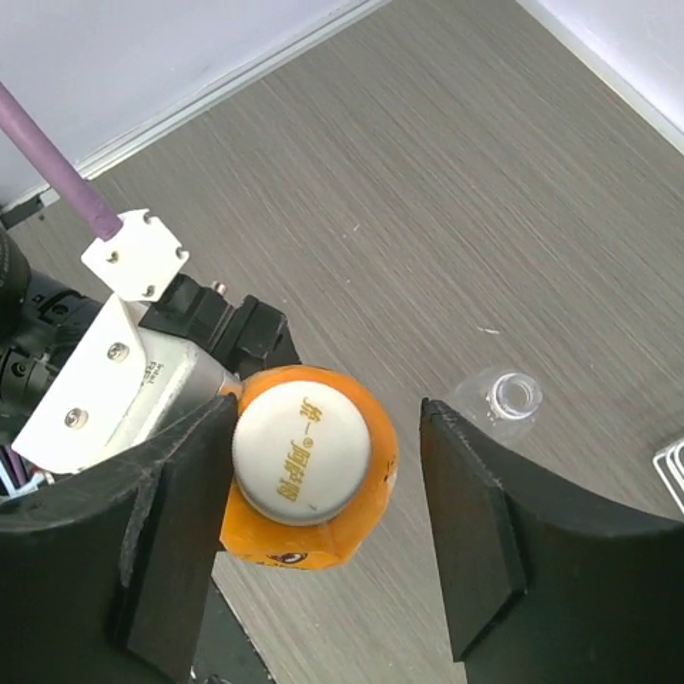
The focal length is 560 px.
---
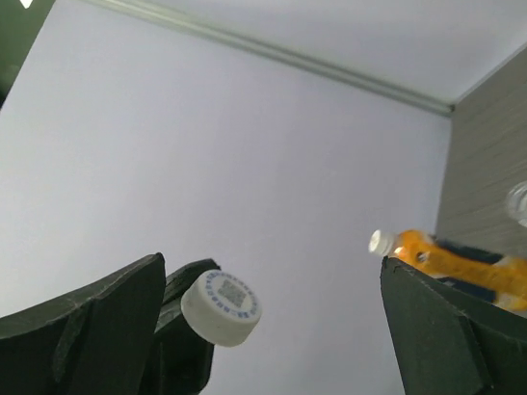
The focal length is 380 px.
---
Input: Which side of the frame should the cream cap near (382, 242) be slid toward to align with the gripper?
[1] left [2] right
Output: 1
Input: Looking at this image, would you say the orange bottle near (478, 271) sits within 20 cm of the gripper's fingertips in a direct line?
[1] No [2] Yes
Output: 1
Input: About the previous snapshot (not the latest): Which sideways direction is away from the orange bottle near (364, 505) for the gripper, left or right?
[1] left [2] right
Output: 1
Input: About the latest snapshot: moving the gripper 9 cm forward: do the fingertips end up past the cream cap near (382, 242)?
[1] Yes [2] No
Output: 2
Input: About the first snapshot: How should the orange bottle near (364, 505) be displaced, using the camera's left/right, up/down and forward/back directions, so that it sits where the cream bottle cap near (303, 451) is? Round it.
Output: 2 cm left, 2 cm up, 1 cm back
